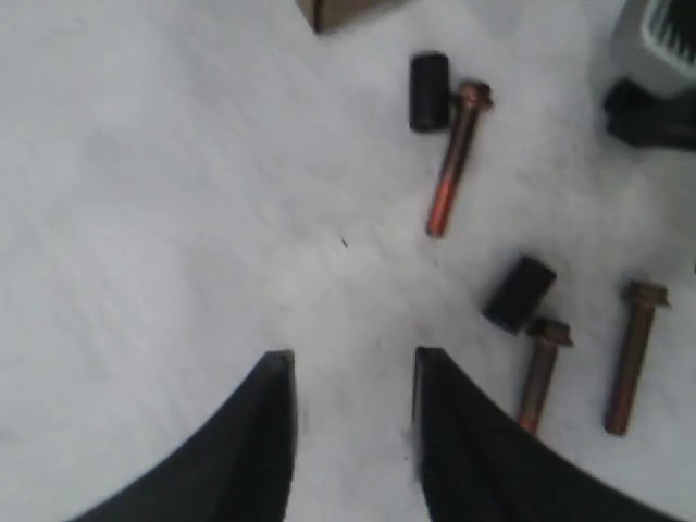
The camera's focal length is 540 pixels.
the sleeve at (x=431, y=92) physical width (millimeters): 20
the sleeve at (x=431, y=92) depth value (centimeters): 27
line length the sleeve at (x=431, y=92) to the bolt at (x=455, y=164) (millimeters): 38
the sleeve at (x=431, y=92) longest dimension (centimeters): 4
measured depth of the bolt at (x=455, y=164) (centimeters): 27
